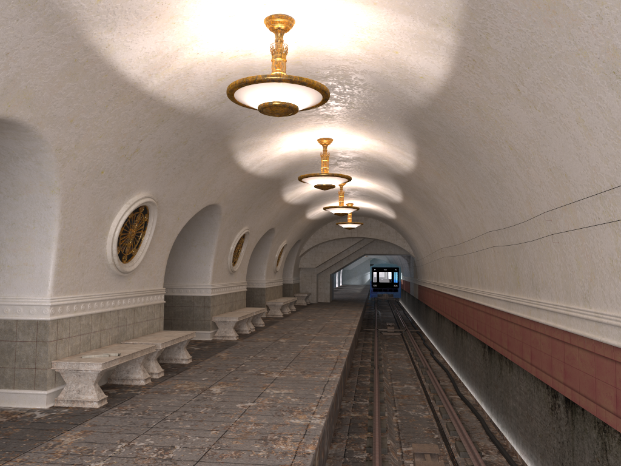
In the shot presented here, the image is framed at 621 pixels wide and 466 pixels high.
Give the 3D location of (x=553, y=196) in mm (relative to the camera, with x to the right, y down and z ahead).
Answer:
(2340, -347, 5168)

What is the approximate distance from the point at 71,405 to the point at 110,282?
188 cm

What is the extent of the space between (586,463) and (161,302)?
6.65 meters

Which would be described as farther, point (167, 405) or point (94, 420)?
point (167, 405)

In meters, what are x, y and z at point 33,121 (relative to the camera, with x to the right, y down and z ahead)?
(-2.53, -1.02, 4.91)

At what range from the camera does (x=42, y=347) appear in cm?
606

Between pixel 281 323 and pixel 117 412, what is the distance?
10198 millimetres

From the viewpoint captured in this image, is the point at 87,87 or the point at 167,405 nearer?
the point at 87,87

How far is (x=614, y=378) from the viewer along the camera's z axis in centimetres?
438

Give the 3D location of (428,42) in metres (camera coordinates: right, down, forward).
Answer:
(1.09, -1.75, 4.96)

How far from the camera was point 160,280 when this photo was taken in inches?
362

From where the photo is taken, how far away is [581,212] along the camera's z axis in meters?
4.67

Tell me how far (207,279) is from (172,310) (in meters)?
1.07

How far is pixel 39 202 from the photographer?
5918 millimetres

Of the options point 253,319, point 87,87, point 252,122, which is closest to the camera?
point 87,87

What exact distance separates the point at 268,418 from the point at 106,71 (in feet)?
12.6

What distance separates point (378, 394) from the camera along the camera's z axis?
1041cm

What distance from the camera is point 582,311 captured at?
4985mm

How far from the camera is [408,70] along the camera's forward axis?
584 cm

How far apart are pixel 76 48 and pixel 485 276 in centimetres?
733

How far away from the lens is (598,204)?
4295 millimetres

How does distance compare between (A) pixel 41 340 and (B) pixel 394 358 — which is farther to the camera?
(B) pixel 394 358

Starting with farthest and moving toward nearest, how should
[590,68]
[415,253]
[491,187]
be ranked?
[415,253], [491,187], [590,68]
